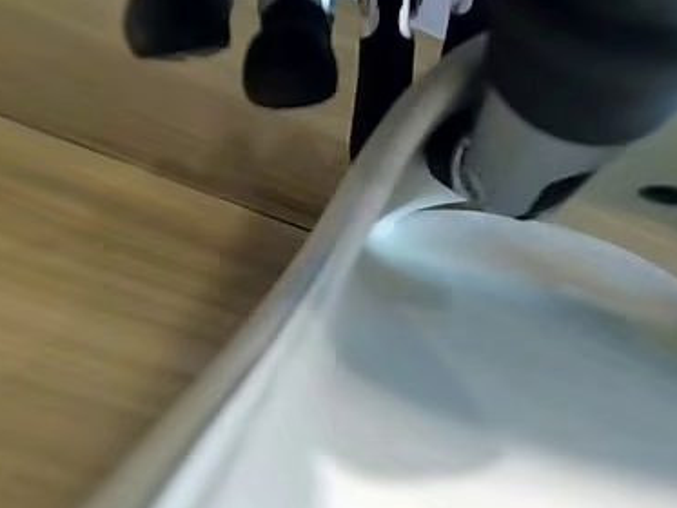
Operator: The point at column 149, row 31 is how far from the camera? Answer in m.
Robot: 0.116
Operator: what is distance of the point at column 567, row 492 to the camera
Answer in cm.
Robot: 14.7
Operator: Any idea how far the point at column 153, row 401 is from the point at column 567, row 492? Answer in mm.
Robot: 119
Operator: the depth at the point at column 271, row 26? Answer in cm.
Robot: 12.7
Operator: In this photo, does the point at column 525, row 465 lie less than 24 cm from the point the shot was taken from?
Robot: yes
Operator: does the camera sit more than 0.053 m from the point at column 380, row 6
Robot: yes
